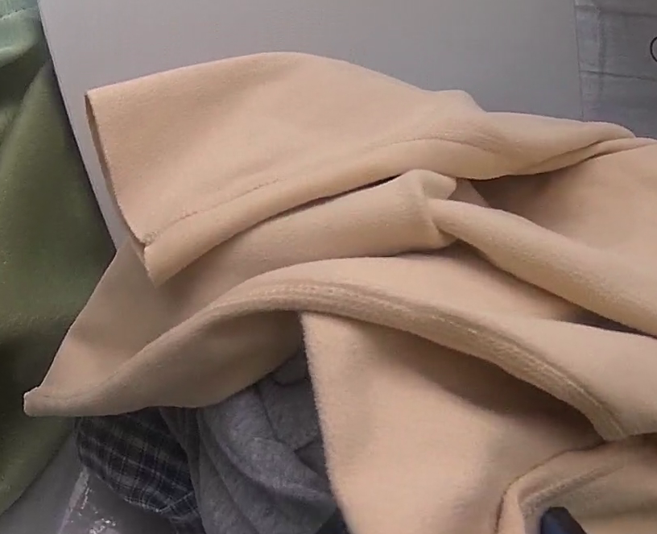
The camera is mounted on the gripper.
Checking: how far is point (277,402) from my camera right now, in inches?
I'd estimate 7.1in.
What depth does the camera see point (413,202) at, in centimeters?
Roughly 17.1cm.
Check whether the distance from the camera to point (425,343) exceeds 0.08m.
yes
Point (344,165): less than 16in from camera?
yes
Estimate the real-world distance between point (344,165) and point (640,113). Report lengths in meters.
I'd say 0.393m.
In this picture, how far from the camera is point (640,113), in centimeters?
46.5cm, roughly.
